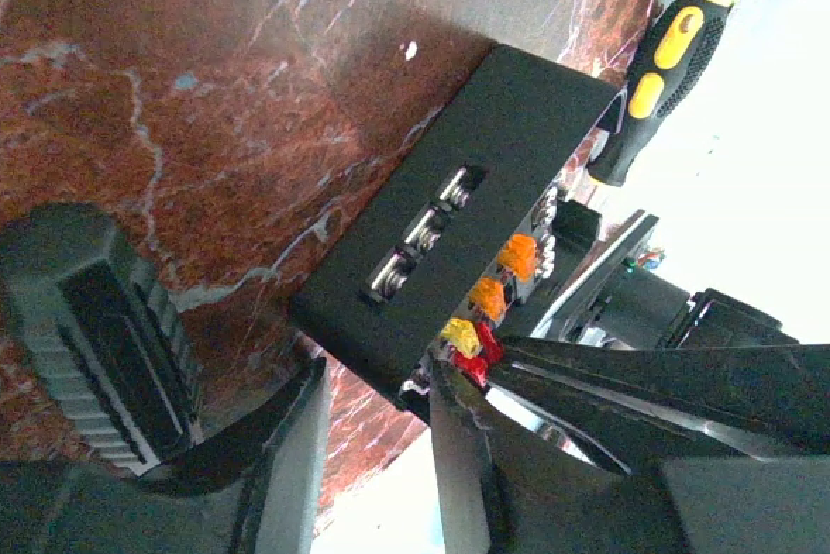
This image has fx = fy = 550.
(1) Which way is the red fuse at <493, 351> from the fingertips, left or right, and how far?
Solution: right by 3.8 centimetres
